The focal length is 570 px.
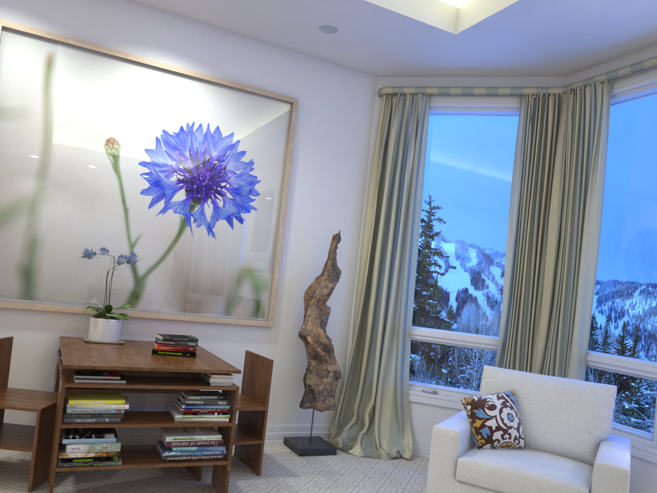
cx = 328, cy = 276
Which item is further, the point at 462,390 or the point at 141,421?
the point at 462,390

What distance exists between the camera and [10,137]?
2.94m

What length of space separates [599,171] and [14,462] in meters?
3.45

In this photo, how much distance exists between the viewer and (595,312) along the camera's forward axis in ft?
10.8

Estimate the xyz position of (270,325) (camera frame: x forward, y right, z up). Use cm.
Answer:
(359, -37, -30)

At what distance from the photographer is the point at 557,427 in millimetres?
2700

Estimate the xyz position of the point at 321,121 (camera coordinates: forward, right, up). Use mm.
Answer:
(3736, -49, 1021)

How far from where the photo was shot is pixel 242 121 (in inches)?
137

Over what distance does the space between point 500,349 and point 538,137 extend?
1342mm

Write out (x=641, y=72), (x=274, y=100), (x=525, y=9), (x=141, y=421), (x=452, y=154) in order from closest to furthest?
(x=141, y=421) < (x=525, y=9) < (x=641, y=72) < (x=274, y=100) < (x=452, y=154)

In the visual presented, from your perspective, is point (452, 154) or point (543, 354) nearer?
point (543, 354)

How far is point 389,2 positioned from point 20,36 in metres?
1.93

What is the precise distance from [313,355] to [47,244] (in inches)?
64.5

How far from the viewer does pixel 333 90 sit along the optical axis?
148 inches

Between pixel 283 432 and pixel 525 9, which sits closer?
pixel 525 9

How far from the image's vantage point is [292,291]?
368cm

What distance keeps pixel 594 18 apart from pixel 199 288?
2567 mm

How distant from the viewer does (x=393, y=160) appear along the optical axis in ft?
12.4

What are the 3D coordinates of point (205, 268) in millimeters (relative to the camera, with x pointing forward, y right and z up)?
(3419, -739, 50)

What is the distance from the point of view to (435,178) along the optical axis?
3842 mm

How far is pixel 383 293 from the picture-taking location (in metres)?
3.73

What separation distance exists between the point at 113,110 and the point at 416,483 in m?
2.66

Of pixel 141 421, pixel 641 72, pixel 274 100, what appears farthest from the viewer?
pixel 274 100
